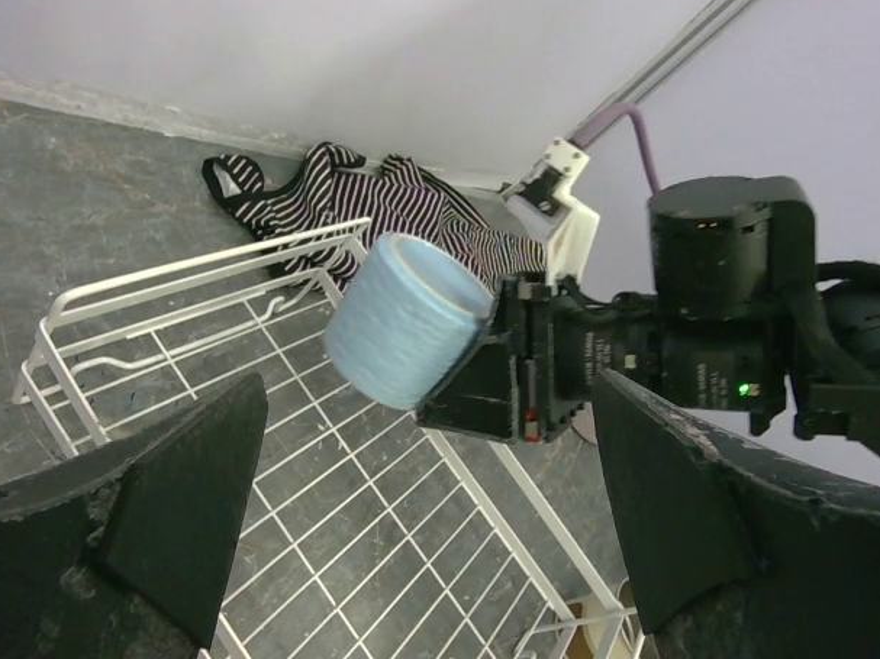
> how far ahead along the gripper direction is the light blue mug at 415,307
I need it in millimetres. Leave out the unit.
137
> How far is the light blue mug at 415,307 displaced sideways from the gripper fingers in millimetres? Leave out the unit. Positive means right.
-8
